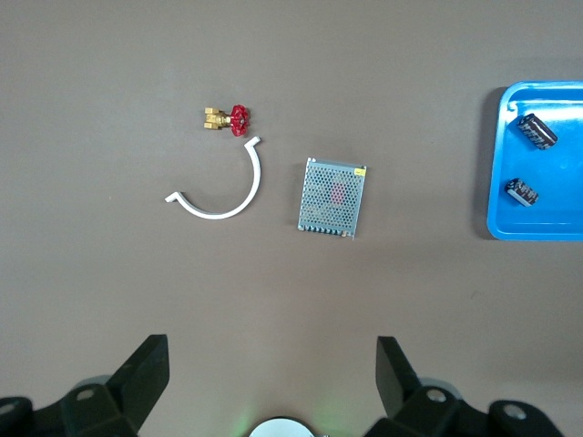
distance from pixel 179,106 to the capacitors at pixel 537,130 is roughly 0.605 metres
The Euclidean distance from pixel 92,65 to pixel 372,208 measures 0.550 metres.
In terms of distance to the camera, between pixel 179,106 and pixel 191,381 the larger belongs to pixel 191,381.
From the viewpoint of this photo, the capacitors at pixel 537,130 are 0.577 metres away.
The depth of pixel 567,400 minus the depth of pixel 92,65 comes out to 0.093 metres.
Looking through the camera, pixel 372,208 is about 0.640 metres away.
